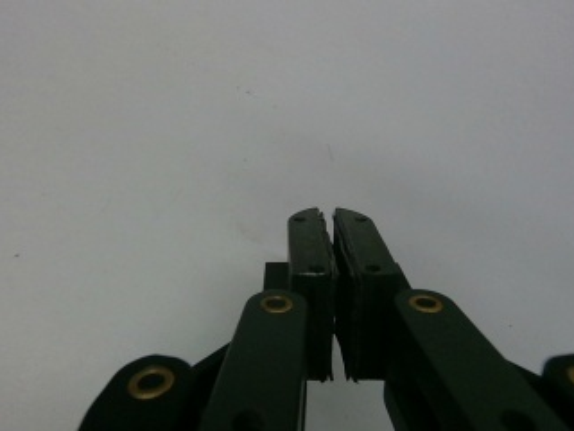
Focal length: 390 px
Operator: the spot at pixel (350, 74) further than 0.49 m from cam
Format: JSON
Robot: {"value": false}
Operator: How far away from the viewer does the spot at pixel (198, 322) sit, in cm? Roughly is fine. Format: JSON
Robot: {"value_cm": 13}
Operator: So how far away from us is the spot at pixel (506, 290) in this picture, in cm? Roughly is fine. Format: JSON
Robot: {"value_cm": 15}
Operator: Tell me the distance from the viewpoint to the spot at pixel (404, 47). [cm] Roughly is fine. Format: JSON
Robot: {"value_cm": 22}
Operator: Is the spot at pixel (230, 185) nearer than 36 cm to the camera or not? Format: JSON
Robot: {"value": true}
